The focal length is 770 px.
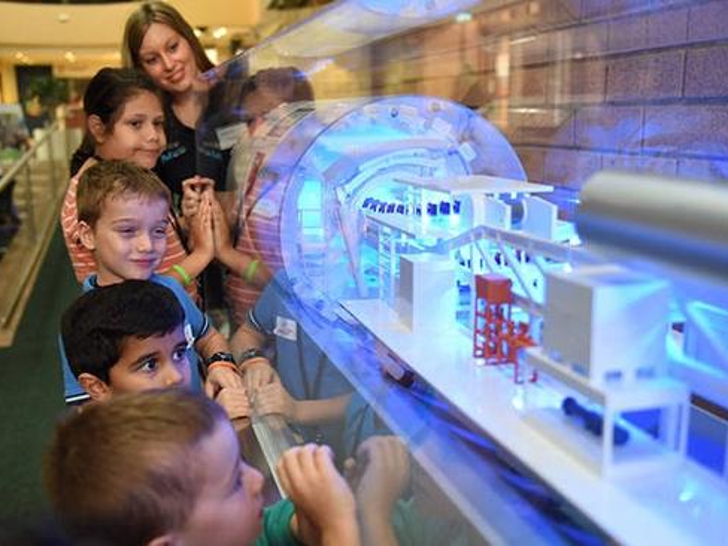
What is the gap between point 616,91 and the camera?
1902mm

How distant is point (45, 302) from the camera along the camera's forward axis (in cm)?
598

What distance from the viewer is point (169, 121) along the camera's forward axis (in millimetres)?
2170

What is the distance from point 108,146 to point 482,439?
1.55 meters

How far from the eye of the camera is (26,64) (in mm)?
23240

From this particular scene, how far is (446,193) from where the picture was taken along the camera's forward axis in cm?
106

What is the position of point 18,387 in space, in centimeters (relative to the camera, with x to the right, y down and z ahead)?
(-188, 62, 411)

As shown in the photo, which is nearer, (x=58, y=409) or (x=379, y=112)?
(x=379, y=112)

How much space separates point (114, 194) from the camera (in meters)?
1.59

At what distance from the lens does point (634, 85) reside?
1.83m

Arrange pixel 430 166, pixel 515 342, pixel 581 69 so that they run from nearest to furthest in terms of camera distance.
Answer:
pixel 515 342 → pixel 430 166 → pixel 581 69

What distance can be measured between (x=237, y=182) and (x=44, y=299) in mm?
4726

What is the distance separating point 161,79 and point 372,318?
1.28 m

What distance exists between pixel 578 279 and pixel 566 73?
164 centimetres

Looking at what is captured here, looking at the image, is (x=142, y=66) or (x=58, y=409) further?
(x=58, y=409)

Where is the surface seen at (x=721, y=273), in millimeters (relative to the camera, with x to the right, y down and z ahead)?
(243, 0, 531)

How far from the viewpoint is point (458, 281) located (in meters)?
1.04

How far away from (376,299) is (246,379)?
17.2 inches

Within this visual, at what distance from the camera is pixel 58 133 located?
11.3 meters

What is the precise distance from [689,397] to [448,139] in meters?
0.86

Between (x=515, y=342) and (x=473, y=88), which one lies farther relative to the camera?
(x=473, y=88)

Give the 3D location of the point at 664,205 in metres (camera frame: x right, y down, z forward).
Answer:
(0.22, -0.05, 0.57)

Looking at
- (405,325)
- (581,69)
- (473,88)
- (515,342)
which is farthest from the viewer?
(473,88)
